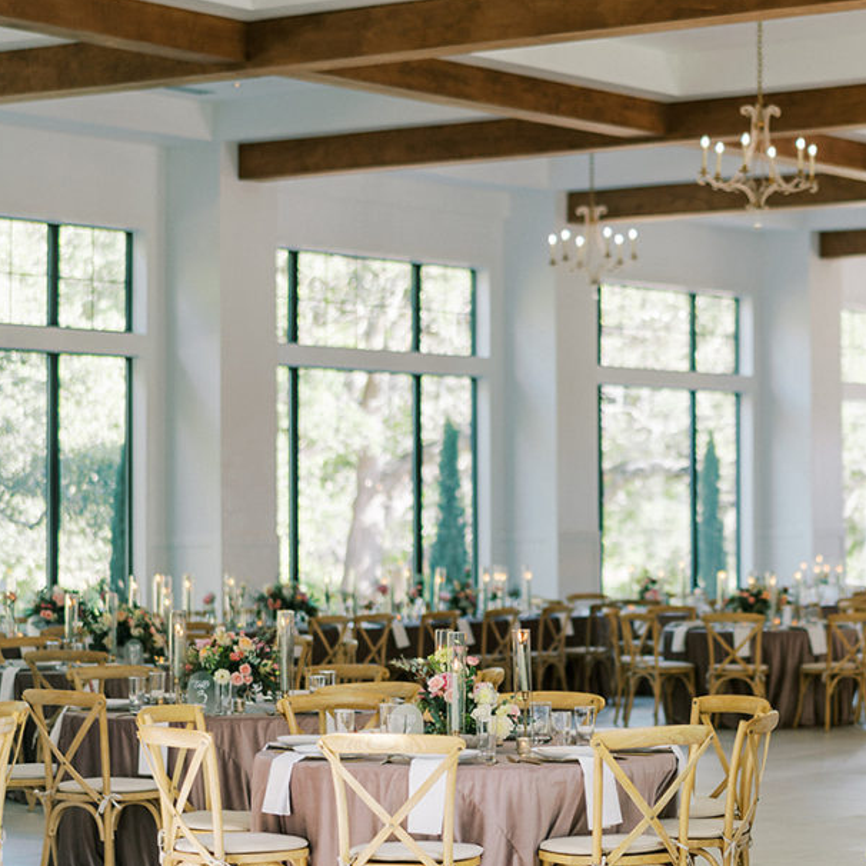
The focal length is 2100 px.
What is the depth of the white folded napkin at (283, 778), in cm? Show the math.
Opposite edges: (291, 751), (274, 815)
True size ≈ 23.7 cm
Size in pixels = √((291 − 274)² + (815 − 751)²) = 66 px
Depth = focal length × true size ÷ size in pixels = 2100 × 23.7 ÷ 66 = 754.1 cm
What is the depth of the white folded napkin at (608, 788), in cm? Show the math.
Opposite edges: (590, 747), (606, 828)
True size ≈ 28.8 cm
Size in pixels = √((606 − 590)² + (828 − 747)²) = 83 px
Depth = focal length × true size ÷ size in pixels = 2100 × 28.8 ÷ 83 = 728.7 cm
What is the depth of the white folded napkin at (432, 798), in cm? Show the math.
Opposite edges: (427, 755), (426, 834)
True size ≈ 26.8 cm
Size in pixels = √((427 − 426)² + (834 − 755)²) = 79 px
Depth = focal length × true size ÷ size in pixels = 2100 × 26.8 ÷ 79 = 712.4 cm
